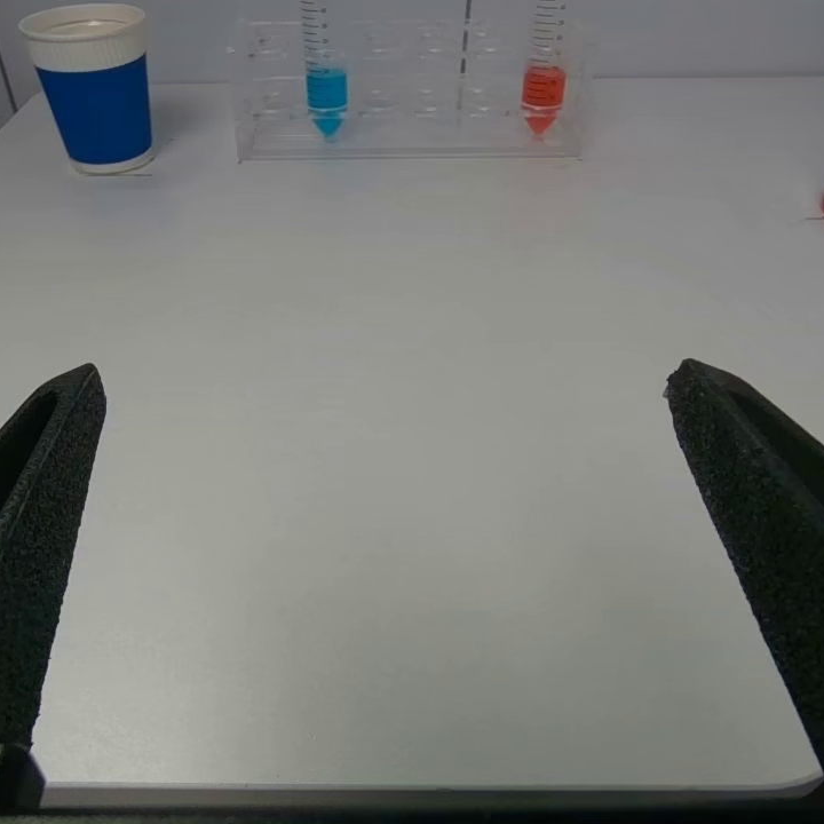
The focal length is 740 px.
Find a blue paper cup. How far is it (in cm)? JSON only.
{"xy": [87, 38], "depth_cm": 44.6}
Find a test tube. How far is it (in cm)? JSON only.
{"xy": [326, 78], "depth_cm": 49.6}
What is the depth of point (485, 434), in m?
0.307
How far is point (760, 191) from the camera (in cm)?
47.1
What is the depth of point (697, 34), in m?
0.617
